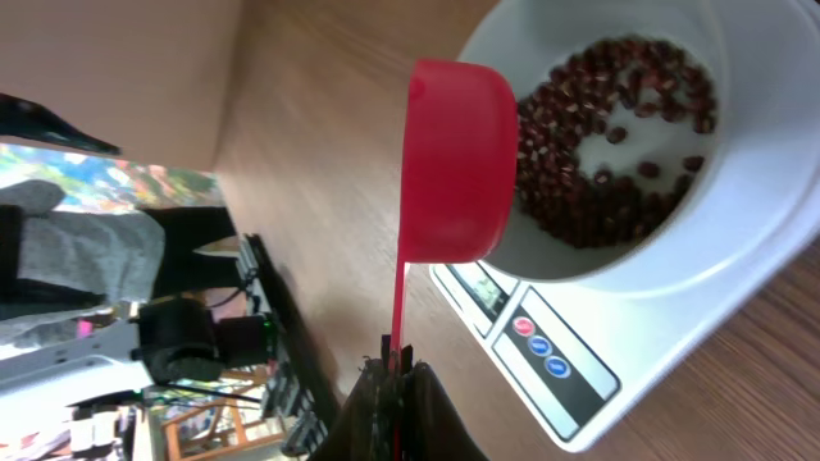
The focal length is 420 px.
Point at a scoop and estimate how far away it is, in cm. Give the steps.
Location: (463, 117)
Opposite edges: (400, 213), (505, 220)
Apparent span = √((505 - 400)² + (220 - 213)²) = 105 px
Actual span ≈ 2.6 cm
Depth = focal length × actual span / apparent span = 420 × 2.6 / 105 = 10.4 cm
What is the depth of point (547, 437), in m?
0.247
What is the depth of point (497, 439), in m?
0.277
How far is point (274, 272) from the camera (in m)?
0.610
